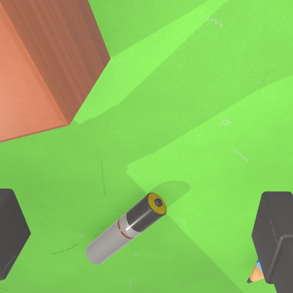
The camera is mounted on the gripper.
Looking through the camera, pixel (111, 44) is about 8 cm away.
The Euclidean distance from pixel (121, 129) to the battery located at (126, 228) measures 4 cm.
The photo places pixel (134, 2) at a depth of 7 cm.
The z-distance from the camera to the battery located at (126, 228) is 11 cm.
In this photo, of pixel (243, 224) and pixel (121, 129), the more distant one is pixel (243, 224).
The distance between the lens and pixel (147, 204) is 10 cm.
